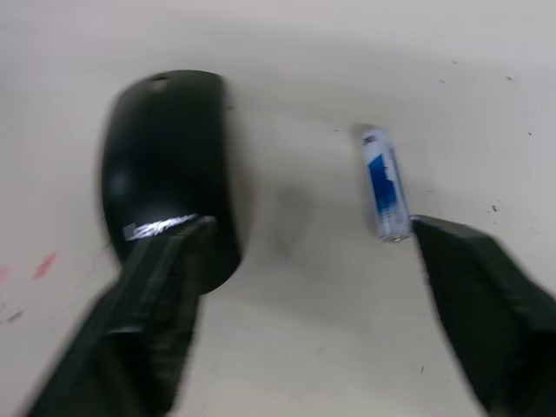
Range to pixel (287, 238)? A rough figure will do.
15 cm.
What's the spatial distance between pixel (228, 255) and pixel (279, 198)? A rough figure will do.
4 cm.
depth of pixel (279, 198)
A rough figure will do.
16 cm.
